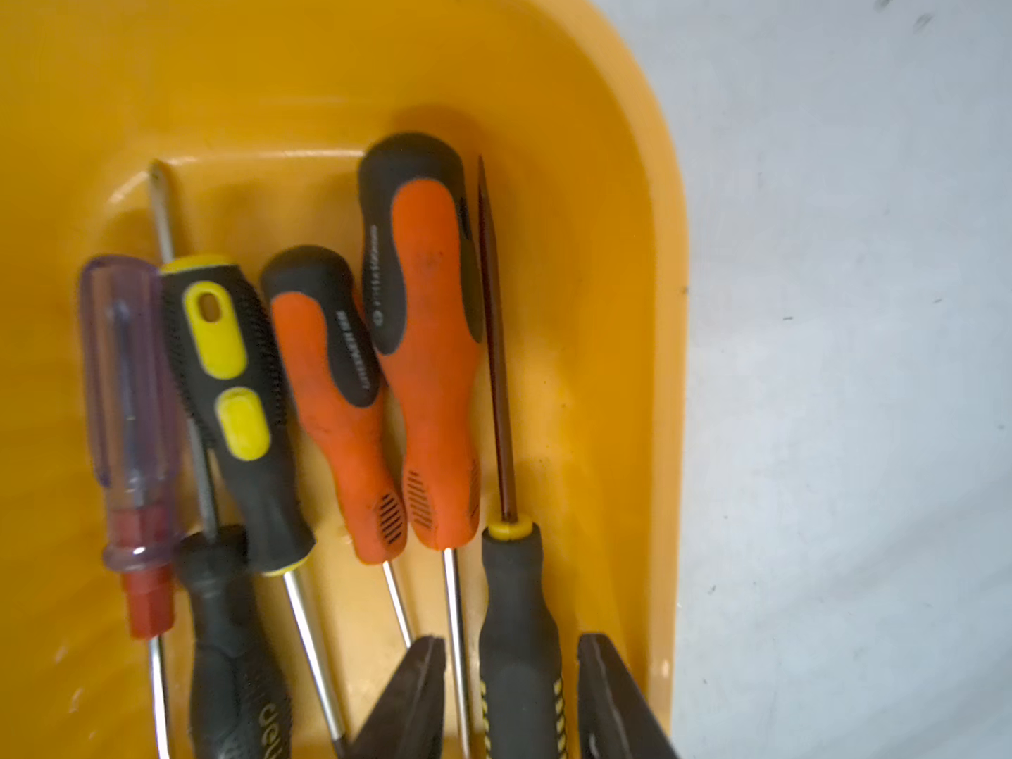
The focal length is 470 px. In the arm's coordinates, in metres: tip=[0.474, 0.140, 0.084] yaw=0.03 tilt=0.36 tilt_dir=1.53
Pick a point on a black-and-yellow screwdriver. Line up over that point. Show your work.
Black-and-yellow screwdriver: pixel (520, 629)
Going straight down, the gripper lands at: (509, 567)
Error right in the picture ≈ 0.003 m
Error up in the picture ≈ -0.017 m
Picture right, in the arm's axes = (cos(yaw), sin(yaw)) = (cos(0.03), sin(0.03)) = (1.000, 0.030)
Picture up, in the arm's axes = (-sin(yaw), cos(yaw)) = (-0.030, 1.000)
Move = error right × picture right + error up × picture up = 0.003 × (1.000, 0.030) + (-0.017) × (-0.030, 1.000) = (0.004, -0.017) m
New position = tip + move = (0.474, 0.140) + (0.004, -0.017) = (0.478, 0.123) m
Distance to move = √(0.004² + (-0.017)²) = 0.017 m
Lined up already (within 0.02 m)? 0.017 < 0.02, so yes
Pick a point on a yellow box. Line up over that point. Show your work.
Yellow box: pixel (658, 263)
Going straight down, the gripper lands at: (509, 567)
Error right in the picture ≈ 0.025 m
Error up in the picture ≈ 0.073 m
Picture right, in the arm's axes = (cos(yaw), sin(yaw)) = (cos(0.03), sin(0.03)) = (1.000, 0.030)
Picture up, in the arm's axes = (-sin(yaw), cos(yaw)) = (-0.030, 1.000)
Move = error right × picture right + error up × picture up = 0.025 × (1.000, 0.030) + 0.073 × (-0.030, 1.000) = (0.023, 0.074) m
New position = tip + move = (0.474, 0.140) + (0.023, 0.074) = (0.497, 0.214) m
Distance to move = √(0.023² + 0.074²) = 0.077 m
Lined up already (within 0.02 m)? 0.077 ≥ 0.02, so no
